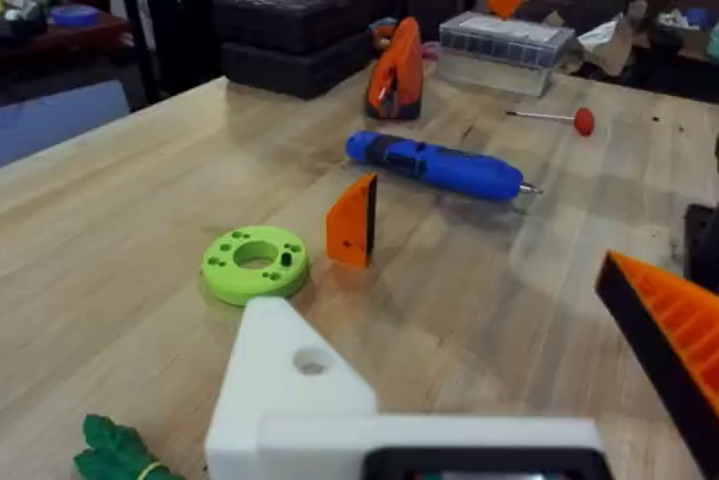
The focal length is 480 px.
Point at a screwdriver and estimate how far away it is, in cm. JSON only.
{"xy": [436, 166], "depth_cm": 52.8}
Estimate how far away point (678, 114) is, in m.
0.772
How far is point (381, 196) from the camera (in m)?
0.533
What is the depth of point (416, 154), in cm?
53.9
